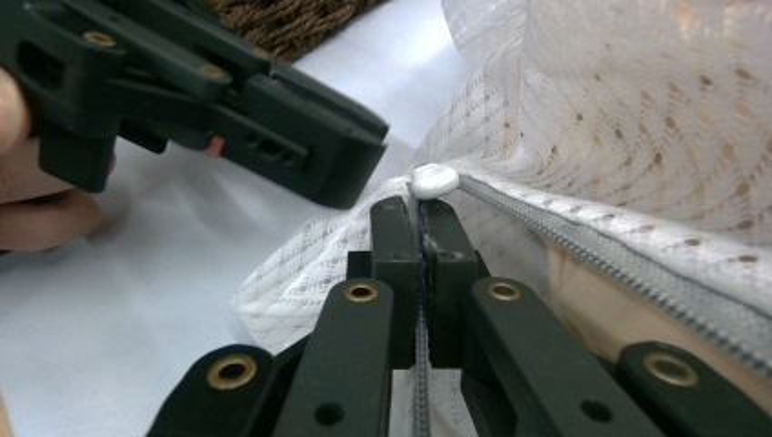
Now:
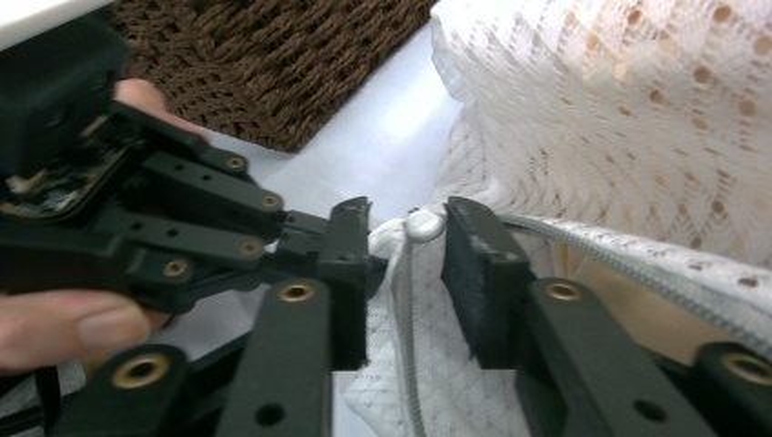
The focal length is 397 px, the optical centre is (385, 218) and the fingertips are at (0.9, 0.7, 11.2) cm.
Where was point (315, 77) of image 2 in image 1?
[294, 4]
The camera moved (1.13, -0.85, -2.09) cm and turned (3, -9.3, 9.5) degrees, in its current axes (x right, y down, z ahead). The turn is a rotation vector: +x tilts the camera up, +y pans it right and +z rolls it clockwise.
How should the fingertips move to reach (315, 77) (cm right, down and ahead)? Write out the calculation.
In image 1: (294, 4)
Lens distortion: small
Corrected for the turn = (294, 4) rotated by (-3, 9.3, -9.5) degrees = (331, 47)
Disparity in y = 47 − 77 = -30 px
Pixels from centre = 47 − 218 = -171 px
Depth = (focal length × move down − pixels from centre × move ahead) / disparity = (397 × (-0.85) − (-171) × (-2.09)) / (-30) = (-337.45 − 357.39) / (-30) = -694.84 / (-30) = 23.2 cm
Right of the camera = (x − centre x) × depth / focal length = (315 − 385) × 23.2 / 397 = -4.1 cm
Down from the camera = (y − centre y) × depth / focal length = (77 − 218) × 23.2 / 397 = -8.2 cm
Offset = (right, down, depth) − fingertips = (-4.1, -8.2, 23.2) − (0.9, 0.7, 11.2) = (-5.0, -8.9, 12.0) cm
Between the fingers? no
